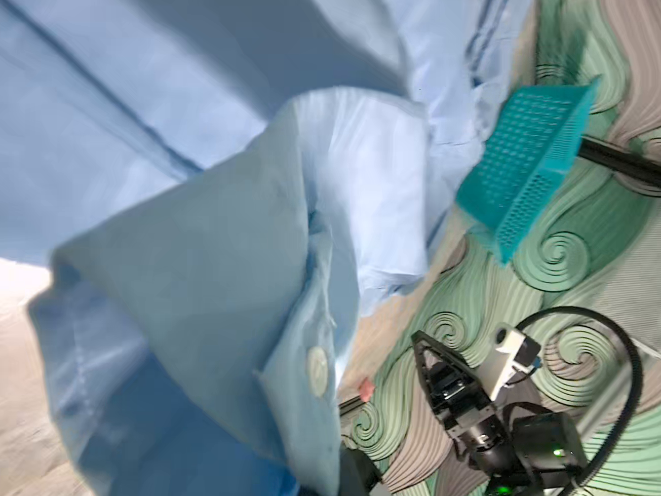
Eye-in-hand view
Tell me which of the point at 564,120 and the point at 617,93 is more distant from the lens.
point at 617,93
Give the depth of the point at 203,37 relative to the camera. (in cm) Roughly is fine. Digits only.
18
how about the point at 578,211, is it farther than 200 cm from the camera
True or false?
False
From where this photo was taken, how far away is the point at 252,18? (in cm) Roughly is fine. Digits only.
19
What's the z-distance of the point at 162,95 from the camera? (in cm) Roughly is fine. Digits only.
18
